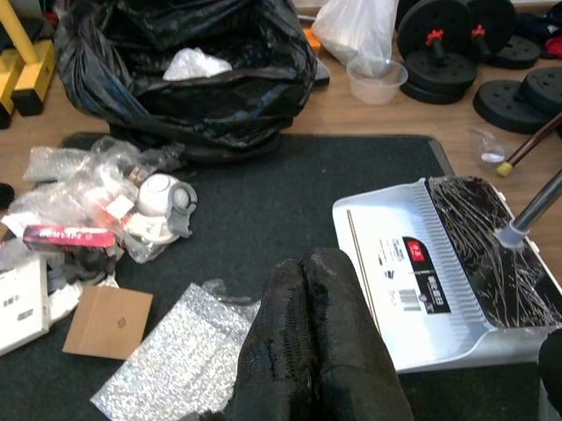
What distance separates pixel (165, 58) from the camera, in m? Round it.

0.83m.

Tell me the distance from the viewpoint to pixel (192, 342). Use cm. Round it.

The depth is 53cm.

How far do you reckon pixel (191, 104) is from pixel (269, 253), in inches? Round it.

It's about 13in.

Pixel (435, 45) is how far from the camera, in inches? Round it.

I'd say 39in.

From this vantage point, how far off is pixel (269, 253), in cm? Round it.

It's 64cm away.

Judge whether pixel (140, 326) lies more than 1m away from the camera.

No

